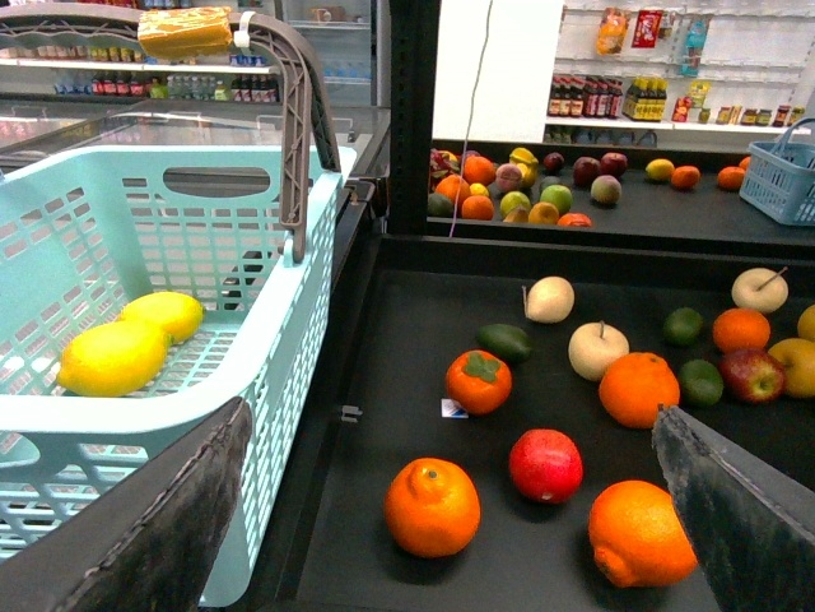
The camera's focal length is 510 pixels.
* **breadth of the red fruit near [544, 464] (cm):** 8.1
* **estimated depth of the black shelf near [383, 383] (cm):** 73.2
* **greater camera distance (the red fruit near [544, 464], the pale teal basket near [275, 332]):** red fruit
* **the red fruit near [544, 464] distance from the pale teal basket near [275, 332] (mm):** 408
